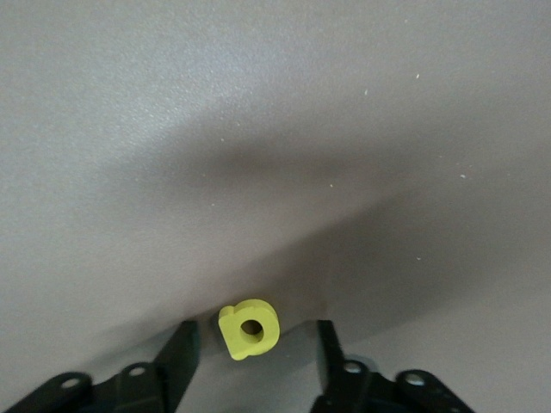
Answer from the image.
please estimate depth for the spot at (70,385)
approximately 10.2 cm

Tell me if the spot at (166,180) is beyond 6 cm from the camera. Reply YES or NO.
YES

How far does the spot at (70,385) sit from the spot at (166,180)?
approximately 7.8 cm

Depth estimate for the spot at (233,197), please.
approximately 14.3 cm

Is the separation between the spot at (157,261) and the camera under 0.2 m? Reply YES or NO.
YES

